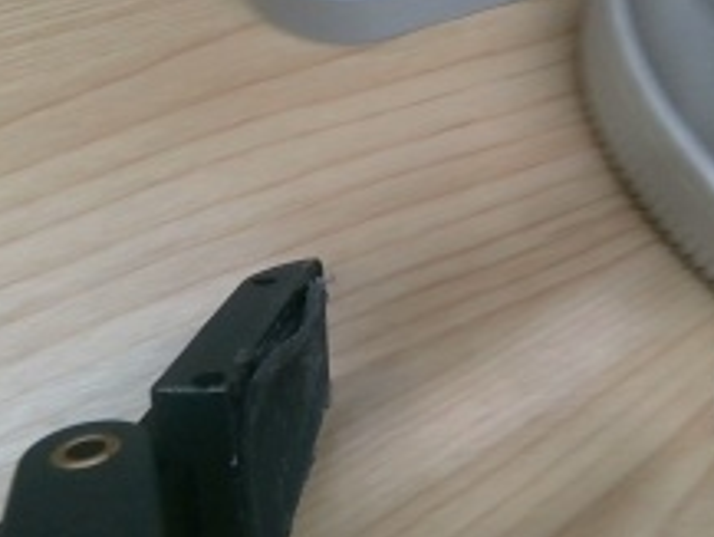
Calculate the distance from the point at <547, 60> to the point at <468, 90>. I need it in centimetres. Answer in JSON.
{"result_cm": 2.1}

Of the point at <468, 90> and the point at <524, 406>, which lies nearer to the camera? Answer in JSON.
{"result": "point at <524, 406>"}

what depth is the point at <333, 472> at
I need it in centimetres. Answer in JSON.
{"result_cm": 10.8}

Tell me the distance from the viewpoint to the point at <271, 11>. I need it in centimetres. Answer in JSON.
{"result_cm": 15.0}

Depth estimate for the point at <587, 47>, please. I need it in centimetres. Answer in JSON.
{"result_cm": 14.2}

